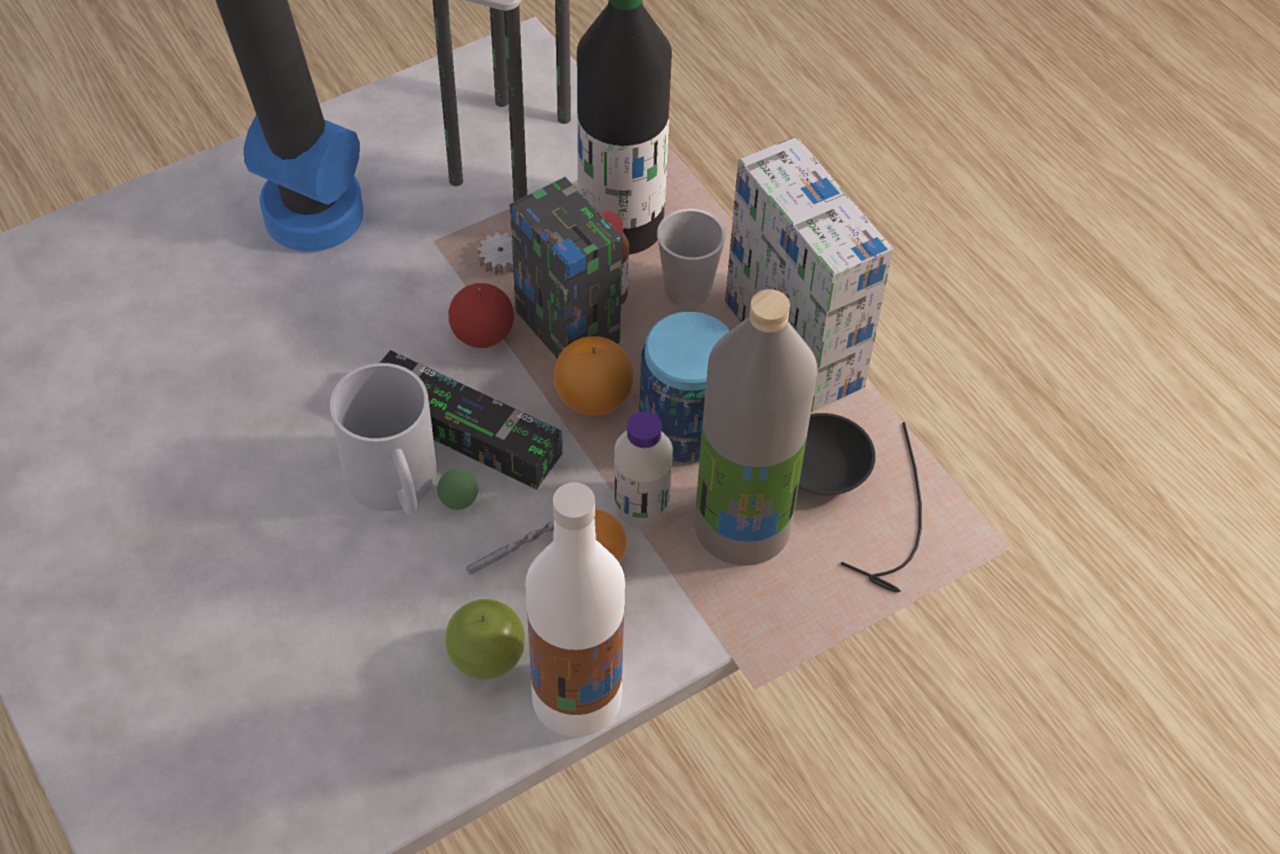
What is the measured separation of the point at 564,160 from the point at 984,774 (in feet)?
3.025

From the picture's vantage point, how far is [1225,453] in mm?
2493

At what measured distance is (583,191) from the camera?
176.9 cm

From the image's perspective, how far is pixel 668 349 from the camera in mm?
1584

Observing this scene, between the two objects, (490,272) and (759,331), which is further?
(490,272)

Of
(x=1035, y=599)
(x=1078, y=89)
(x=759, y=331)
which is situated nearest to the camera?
(x=759, y=331)

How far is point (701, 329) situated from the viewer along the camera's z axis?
5.244ft

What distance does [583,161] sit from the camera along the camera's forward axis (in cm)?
173.4

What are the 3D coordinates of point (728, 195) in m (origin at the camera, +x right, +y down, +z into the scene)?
(0.136, -0.357, 2.760)

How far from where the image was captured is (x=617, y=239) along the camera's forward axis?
1.620 metres

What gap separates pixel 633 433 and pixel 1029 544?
102.4 cm

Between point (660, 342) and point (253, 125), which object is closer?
point (660, 342)

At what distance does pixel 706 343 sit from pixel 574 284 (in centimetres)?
13.7

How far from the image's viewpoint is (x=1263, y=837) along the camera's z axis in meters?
2.160

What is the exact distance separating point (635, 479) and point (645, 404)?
0.091m

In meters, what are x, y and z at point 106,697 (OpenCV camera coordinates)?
(-0.450, 0.228, 1.511)

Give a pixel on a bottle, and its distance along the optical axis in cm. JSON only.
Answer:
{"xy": [575, 622], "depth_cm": 134.6}

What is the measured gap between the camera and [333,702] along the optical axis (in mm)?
1513
